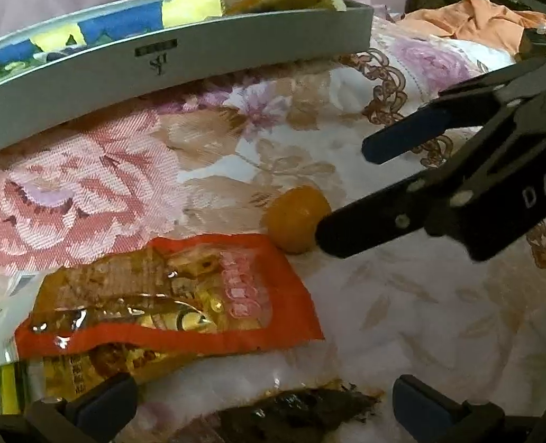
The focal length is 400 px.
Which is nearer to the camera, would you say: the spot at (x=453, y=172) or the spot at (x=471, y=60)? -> the spot at (x=453, y=172)
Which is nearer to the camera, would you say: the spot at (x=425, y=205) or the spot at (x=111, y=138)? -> the spot at (x=425, y=205)
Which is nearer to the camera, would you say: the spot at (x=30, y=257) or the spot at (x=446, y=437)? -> the spot at (x=446, y=437)
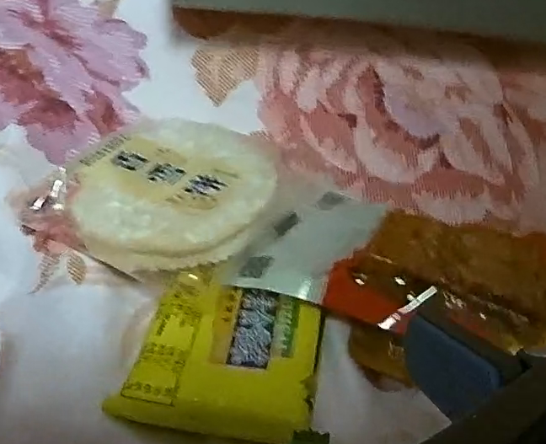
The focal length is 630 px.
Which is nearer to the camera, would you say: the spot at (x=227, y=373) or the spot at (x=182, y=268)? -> the spot at (x=227, y=373)
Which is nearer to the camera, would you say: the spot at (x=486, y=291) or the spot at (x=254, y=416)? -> the spot at (x=254, y=416)
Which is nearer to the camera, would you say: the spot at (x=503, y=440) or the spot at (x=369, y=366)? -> the spot at (x=503, y=440)
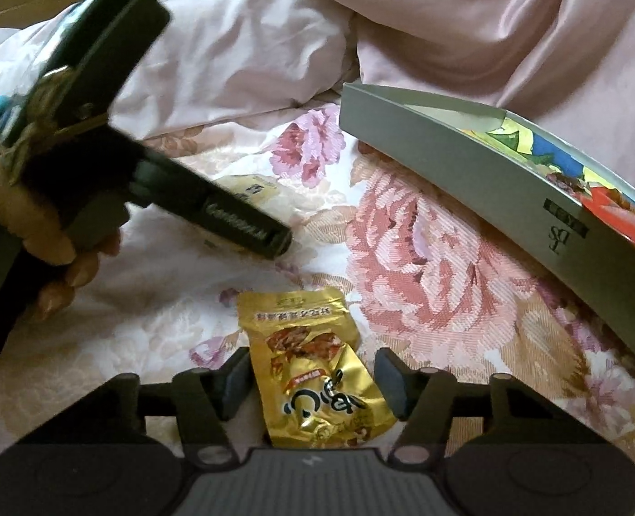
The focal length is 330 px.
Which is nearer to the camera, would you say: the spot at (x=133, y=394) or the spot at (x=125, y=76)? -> the spot at (x=133, y=394)
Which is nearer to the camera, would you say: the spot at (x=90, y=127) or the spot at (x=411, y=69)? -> the spot at (x=90, y=127)
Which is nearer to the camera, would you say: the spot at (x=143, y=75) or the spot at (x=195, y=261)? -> the spot at (x=195, y=261)
